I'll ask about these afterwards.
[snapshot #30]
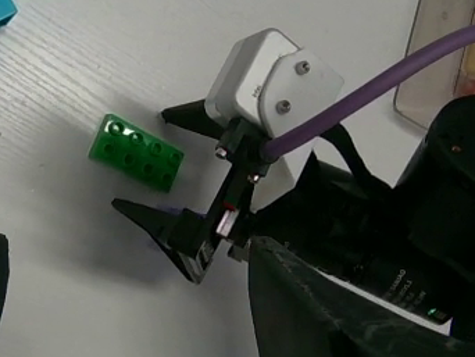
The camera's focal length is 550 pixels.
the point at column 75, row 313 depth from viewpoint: 0.357 m
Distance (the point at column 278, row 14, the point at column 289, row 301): 0.380 m
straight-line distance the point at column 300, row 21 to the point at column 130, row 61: 0.161 m
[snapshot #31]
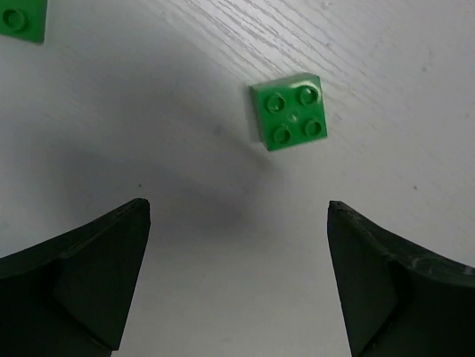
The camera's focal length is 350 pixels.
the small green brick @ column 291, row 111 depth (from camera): 0.169 m
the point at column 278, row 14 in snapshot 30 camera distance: 0.453 m
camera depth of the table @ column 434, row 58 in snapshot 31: 0.188 m
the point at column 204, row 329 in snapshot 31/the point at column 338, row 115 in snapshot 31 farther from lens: The point at column 204, row 329 in snapshot 31
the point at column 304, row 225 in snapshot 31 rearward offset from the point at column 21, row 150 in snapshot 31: 0.037 m
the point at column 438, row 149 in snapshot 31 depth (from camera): 0.210 m
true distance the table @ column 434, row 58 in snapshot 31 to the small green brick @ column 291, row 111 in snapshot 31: 0.093 m
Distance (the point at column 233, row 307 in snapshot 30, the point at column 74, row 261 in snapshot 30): 0.138 m
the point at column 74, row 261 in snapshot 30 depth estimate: 0.356 m
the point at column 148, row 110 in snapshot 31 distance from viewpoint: 0.180 m
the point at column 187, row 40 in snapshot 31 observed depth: 0.170 m
